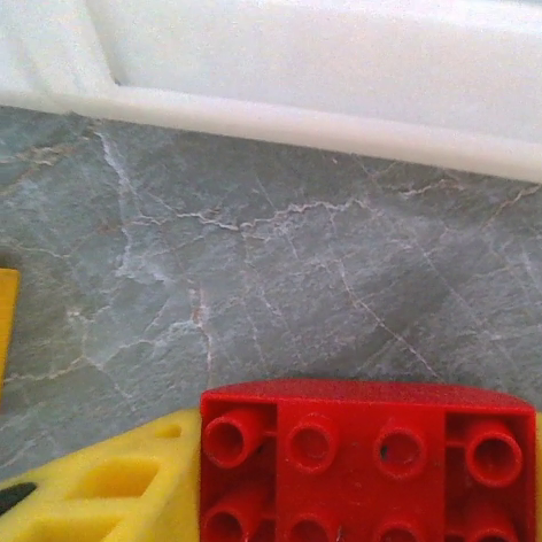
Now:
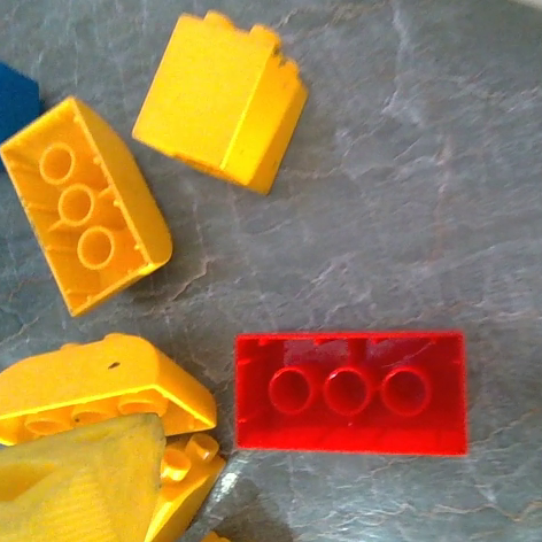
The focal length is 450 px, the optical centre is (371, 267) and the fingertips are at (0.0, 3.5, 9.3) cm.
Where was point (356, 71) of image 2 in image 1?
[74, 229]
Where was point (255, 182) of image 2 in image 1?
out of view
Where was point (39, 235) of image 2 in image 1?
out of view
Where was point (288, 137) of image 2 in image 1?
[4, 336]
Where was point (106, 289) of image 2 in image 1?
out of view
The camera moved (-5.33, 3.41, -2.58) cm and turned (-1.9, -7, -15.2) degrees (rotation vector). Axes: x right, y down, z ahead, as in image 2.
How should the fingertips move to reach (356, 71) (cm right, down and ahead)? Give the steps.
In image 1: (74, 229)
Lens distortion: small
With the camera's turn undone = (74, 229) rotated by (1.9, 7, 15.2) degrees = (166, 152)
Parallax in x = 166 - 356 = -190 px
Pixels from centre = 166 - 371 = -205 px
Depth = (focal length * move right - pixels from centre * move ahead) / parallax = (450 * (-5.33) - (-205) * (-2.58)) / (-190) = (-2398.5 - 528.9) / (-190) = -2927.4 / (-190) = 15.4 cm
Right of the camera = (x - centre x) * depth / focal length = (356 - 371) * 15.4 / 450 = -0.5 cm
Down from the camera = (y - centre y) * depth / focal length = (71 - 267) * 15.4 / 450 = -6.7 cm
Offset = (right, down, depth) - fingertips = (-0.5, -6.7, 15.4) - (0.0, 3.5, 9.3) = (-0.5, -10.2, 6.1) cm
Between the fingers? no
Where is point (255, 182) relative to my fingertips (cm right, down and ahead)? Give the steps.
In image 1: out of view, so can't triangulate
Depth ~ 14.2 cm
Right of the camera = (x - centre x) * depth / focal length = (255 - 371) * 14.2 / 450 = -3.7 cm
Down from the camera = (y - centre y) * depth / focal length = (182 - 267) * 14.2 / 450 = -2.7 cm
Offset = (right, down, depth) - fingertips = (-3.7, -2.7, 14.2) - (0.0, 3.5, 9.3) = (-3.7, -6.2, 4.9) cm
Between the fingers? no
